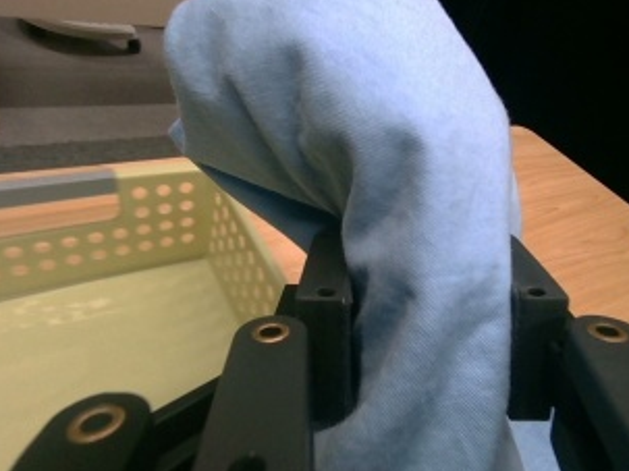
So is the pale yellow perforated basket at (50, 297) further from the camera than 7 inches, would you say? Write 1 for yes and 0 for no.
1
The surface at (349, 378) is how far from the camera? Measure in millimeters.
Maybe 81 millimeters.
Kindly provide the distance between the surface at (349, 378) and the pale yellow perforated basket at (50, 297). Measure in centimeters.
It's about 30.1 centimeters.
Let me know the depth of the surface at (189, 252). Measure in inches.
The depth is 14.2 inches.
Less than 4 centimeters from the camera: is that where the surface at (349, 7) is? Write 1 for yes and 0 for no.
0
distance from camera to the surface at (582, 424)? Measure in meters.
I'd estimate 0.063 meters.
